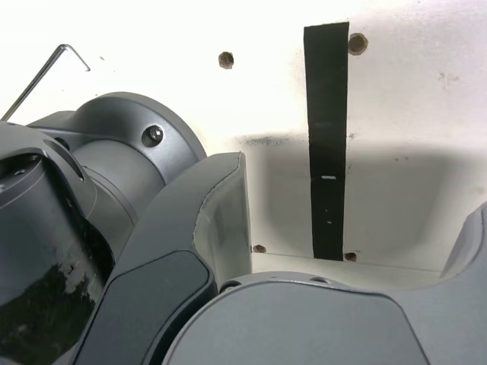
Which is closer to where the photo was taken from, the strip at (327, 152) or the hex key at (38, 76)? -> strip
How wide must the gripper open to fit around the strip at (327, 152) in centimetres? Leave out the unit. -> 2
